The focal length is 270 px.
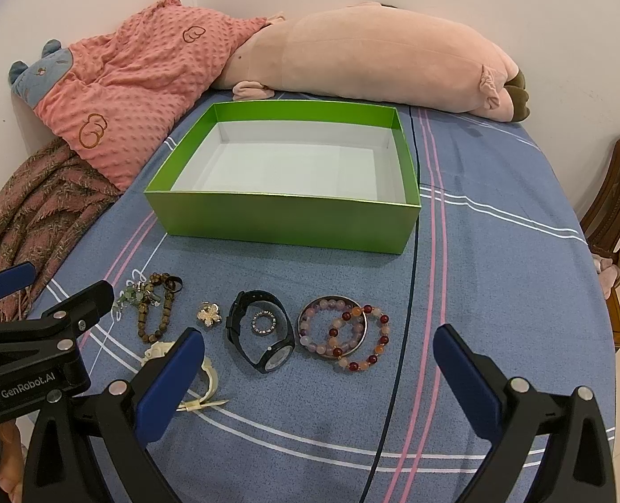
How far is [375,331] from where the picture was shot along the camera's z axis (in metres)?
0.233

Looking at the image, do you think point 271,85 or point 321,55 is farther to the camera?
point 271,85

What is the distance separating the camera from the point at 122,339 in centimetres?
22.4

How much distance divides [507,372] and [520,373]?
0.018 metres

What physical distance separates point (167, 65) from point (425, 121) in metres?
0.535

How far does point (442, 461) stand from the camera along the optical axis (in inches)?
6.21

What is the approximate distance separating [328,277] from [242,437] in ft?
0.557

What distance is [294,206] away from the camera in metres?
0.240

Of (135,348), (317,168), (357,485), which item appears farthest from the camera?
(317,168)

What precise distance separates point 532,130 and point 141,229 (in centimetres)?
101.2

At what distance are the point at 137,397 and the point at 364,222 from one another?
0.222 metres

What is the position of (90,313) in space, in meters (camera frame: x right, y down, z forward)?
(-0.107, 0.030, 0.099)

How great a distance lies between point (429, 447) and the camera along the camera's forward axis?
6.58 inches

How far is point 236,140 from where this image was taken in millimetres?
407

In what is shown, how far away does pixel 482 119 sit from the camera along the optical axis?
1.626 feet

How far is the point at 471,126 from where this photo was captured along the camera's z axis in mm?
466

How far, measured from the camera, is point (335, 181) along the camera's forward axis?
13.67 inches

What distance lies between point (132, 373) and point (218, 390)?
0.094 m

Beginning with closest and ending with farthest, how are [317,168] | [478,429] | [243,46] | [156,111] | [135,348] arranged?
1. [478,429]
2. [135,348]
3. [317,168]
4. [156,111]
5. [243,46]

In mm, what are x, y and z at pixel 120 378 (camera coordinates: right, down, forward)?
(-186, 124, 200)

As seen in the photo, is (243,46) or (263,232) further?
(243,46)

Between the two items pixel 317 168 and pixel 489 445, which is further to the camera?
pixel 317 168

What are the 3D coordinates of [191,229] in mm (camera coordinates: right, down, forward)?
(-132, -25, 285)
